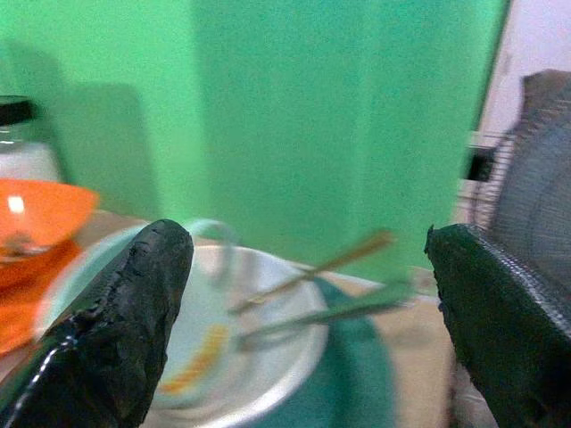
Query: Check which of the surface at (486, 170) and the silver bowl at (268, 357) is farther from the camera. Return JSON.
Result: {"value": "surface at (486, 170)"}
Query: In the actual world, the surface at (445, 89) is how far from the surface at (206, 123), in cm? Return JSON.
Result: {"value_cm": 21.4}
